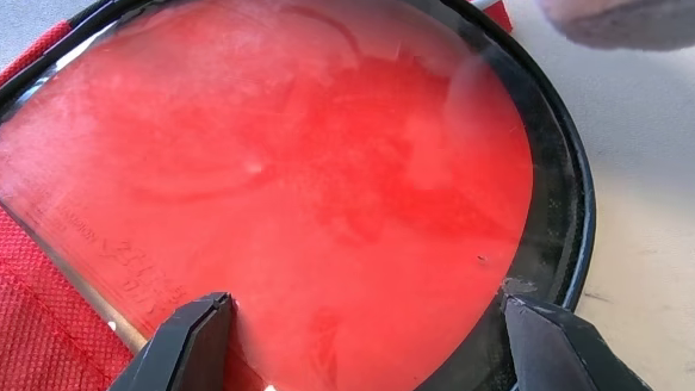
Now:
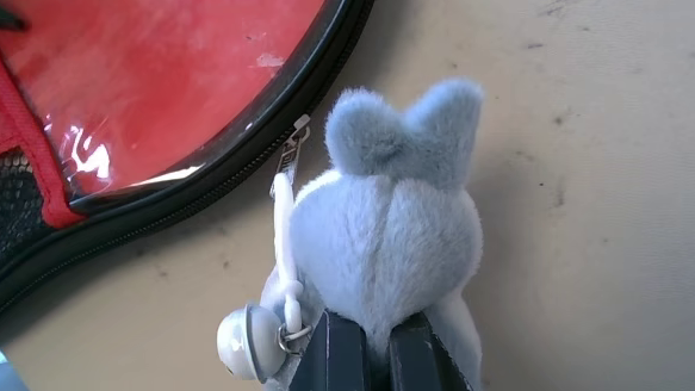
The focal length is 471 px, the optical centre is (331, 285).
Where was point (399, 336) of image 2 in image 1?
on the gripper
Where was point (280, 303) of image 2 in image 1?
out of view
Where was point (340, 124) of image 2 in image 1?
out of view
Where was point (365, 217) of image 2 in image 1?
out of view
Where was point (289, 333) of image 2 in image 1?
out of view
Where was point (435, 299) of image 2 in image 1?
out of view
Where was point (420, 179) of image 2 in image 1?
out of view
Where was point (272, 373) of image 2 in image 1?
out of view
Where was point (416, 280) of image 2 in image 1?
out of view
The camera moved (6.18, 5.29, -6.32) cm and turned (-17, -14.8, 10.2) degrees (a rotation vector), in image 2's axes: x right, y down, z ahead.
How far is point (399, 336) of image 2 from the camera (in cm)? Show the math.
Same point in image 1: it moves with the camera, so can't triangulate
Depth by eye ≈ 9.5 cm
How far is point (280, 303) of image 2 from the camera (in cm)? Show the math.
Same point in image 1: out of view, so can't triangulate
Depth by eye ≈ 11.8 cm
